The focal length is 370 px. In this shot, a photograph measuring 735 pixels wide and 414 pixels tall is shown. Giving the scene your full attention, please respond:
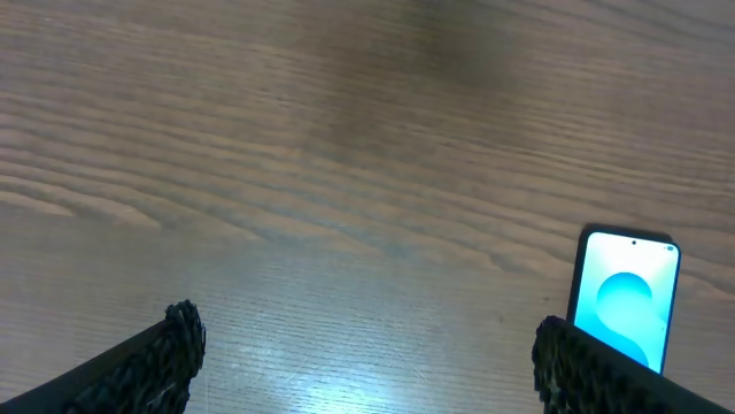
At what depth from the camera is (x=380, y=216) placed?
10.78 inches

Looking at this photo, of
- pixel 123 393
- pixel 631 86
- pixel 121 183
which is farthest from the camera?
pixel 631 86

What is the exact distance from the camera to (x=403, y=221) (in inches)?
10.82

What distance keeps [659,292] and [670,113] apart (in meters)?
0.138

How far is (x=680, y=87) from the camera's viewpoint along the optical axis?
0.943 feet

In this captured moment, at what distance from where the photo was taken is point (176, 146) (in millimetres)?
266

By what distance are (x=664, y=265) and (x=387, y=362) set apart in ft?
0.716

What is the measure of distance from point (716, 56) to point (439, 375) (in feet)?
1.071

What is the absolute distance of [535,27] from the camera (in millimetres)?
281

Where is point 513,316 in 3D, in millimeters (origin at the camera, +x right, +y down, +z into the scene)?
(108, 82, 279)

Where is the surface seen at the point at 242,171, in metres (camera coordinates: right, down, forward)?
(-0.092, -0.026, 0.268)

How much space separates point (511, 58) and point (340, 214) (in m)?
0.174

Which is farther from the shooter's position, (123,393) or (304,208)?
(304,208)

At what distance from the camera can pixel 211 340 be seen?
0.267 meters

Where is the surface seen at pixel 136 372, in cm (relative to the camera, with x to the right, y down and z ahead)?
(-4.8, 3.3, 7.5)

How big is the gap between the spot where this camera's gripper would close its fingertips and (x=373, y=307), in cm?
18.2

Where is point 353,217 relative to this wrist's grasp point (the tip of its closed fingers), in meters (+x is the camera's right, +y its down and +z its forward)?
(-0.012, -0.026, 0.178)

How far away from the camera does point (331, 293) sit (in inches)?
10.69

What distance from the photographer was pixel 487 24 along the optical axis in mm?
279

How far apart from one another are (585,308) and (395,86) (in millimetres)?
216

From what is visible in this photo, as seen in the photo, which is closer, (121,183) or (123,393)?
(123,393)

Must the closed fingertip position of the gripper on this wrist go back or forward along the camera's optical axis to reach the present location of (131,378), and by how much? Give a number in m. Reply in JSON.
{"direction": "back", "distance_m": 0.022}

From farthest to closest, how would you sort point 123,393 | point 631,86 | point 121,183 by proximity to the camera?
point 631,86 > point 121,183 > point 123,393

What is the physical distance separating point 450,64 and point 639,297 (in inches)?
8.75

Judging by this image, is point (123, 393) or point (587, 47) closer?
point (123, 393)

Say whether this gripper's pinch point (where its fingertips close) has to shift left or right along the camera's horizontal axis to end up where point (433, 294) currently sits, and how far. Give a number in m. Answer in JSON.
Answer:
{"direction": "right", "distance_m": 0.048}

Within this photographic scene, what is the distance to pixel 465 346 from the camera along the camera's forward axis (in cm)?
27.7
